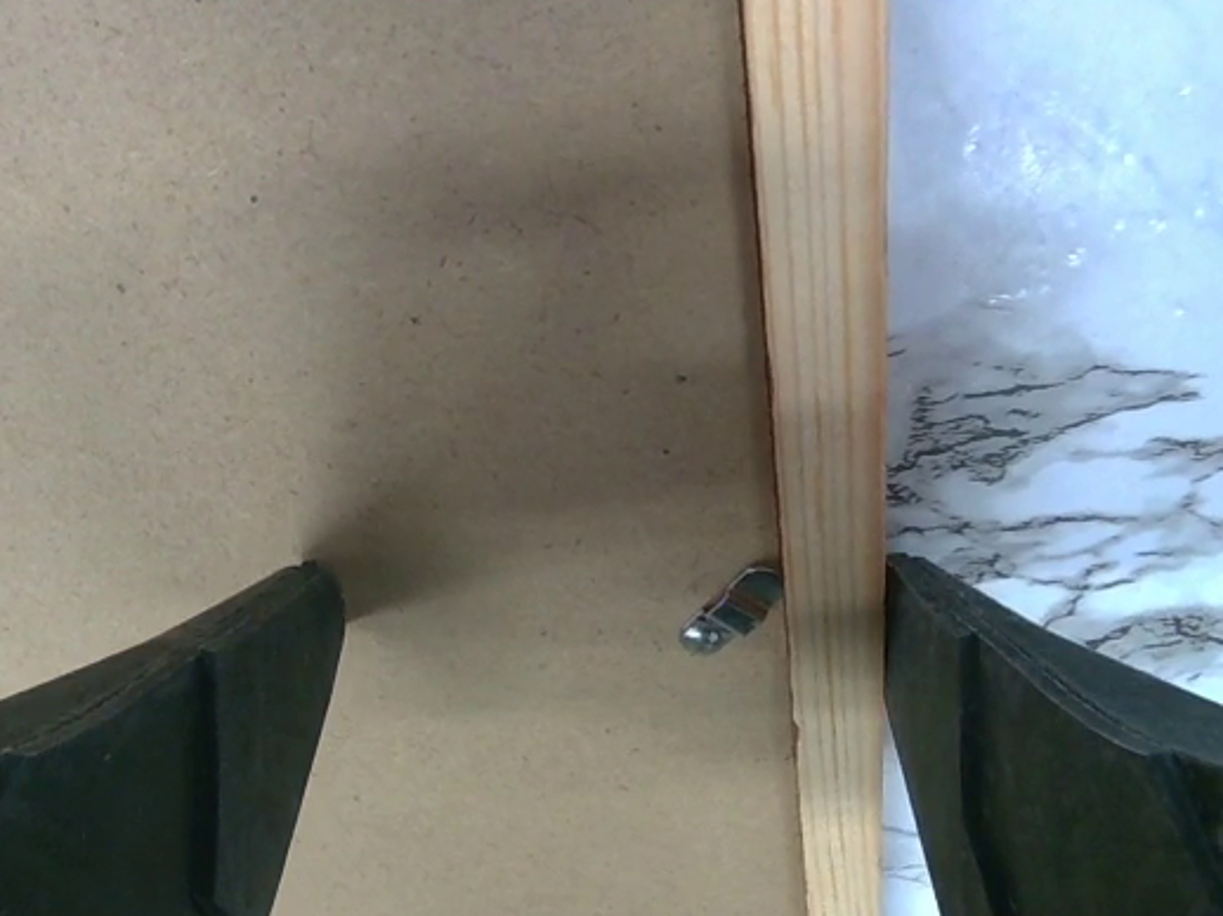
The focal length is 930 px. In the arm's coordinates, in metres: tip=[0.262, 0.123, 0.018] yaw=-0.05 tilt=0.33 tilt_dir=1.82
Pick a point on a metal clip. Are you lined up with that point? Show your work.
Metal clip: pixel (756, 591)
Spot straight below the gripper: (603, 573)
Error right in the picture ≈ 0.024 m
Error up in the picture ≈ -0.001 m
Picture right, in the arm's axes = (cos(yaw), sin(yaw)) = (cos(-0.05), sin(-0.05)) = (0.999, -0.050)
Picture up, in the arm's axes = (-sin(yaw), cos(yaw)) = (0.050, 0.999)
Move = error right × picture right + error up × picture up = 0.024 × (0.999, -0.050) + (-0.001) × (0.050, 0.999) = (0.024, -0.002) m
Goal = tip + move = (0.262, 0.123) + (0.024, -0.002) = (0.286, 0.121) m
Distance to move = √(0.024² + (-0.002)²) = 0.024 m
Lined up (within 0.02 m)? 0.024 ≥ 0.02, so no
